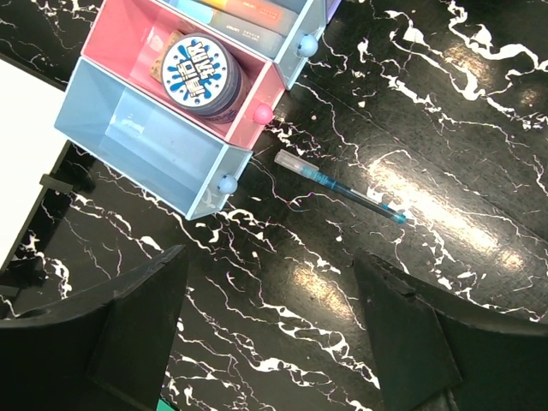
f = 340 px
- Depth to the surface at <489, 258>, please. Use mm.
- 318 mm
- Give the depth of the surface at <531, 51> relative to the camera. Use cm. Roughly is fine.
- 30 cm
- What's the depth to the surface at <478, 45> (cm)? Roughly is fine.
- 31 cm
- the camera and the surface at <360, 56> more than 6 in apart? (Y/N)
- Y
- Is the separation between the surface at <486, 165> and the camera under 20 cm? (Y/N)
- N
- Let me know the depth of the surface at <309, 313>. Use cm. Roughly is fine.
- 35 cm
